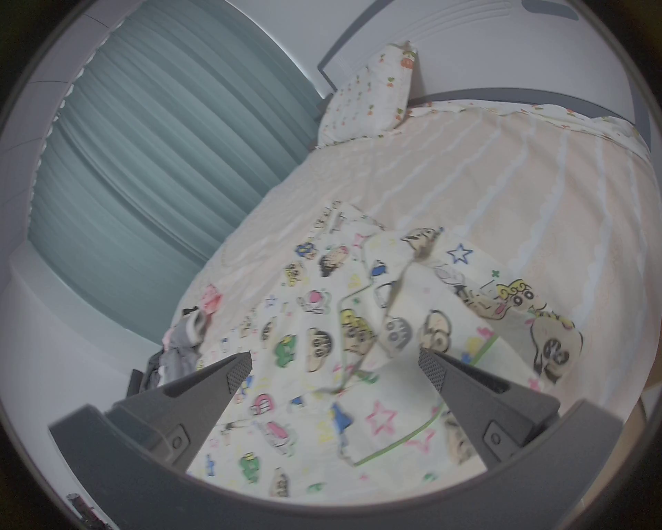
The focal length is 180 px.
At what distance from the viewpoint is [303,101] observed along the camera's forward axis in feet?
3.666

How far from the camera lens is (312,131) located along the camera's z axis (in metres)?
1.294

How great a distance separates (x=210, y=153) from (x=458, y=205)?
61.62 inches

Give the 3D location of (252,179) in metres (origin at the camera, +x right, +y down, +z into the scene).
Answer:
(-0.627, -0.684, 1.271)

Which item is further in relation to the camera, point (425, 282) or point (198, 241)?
point (198, 241)

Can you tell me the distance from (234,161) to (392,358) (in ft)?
5.095

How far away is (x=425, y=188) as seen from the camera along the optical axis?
0.253 meters

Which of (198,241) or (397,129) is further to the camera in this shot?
(198,241)

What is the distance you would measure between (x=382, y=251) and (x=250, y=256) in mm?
489

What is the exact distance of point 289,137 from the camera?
4.090 feet

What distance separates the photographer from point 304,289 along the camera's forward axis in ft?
0.956

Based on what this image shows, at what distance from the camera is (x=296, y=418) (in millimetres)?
157

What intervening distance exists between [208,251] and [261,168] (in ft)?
2.843

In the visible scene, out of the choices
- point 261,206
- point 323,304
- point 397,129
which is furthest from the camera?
point 261,206

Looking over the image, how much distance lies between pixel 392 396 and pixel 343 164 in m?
0.598

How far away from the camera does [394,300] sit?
187 mm

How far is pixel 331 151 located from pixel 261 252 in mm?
579

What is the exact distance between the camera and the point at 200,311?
48.2 cm

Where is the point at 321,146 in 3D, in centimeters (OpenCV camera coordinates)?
(-5.7, -71.2, 95.2)

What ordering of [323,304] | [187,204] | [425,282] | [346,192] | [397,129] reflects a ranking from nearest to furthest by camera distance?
1. [425,282]
2. [323,304]
3. [346,192]
4. [397,129]
5. [187,204]

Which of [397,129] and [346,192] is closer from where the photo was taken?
[346,192]

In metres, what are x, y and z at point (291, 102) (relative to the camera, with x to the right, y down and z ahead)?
(-0.310, -1.302, 1.097)

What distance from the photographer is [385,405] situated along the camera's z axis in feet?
0.371
